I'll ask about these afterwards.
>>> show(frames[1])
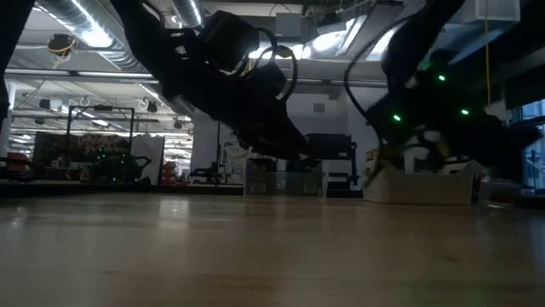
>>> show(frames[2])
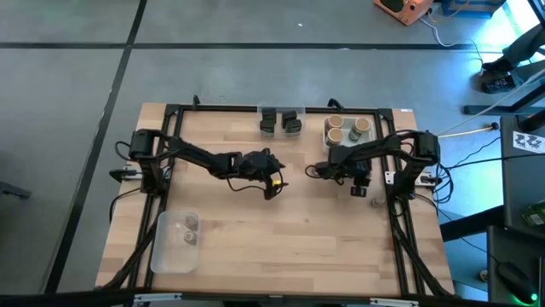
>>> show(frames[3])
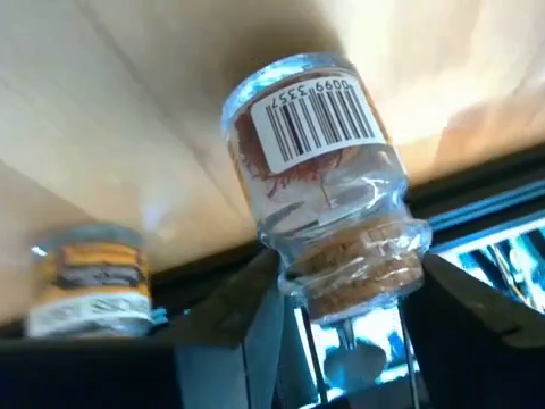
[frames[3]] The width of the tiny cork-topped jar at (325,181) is 0.038 metres.
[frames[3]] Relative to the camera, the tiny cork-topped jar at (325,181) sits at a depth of 0.080 metres.
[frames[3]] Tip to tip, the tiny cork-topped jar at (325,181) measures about 0.060 metres.
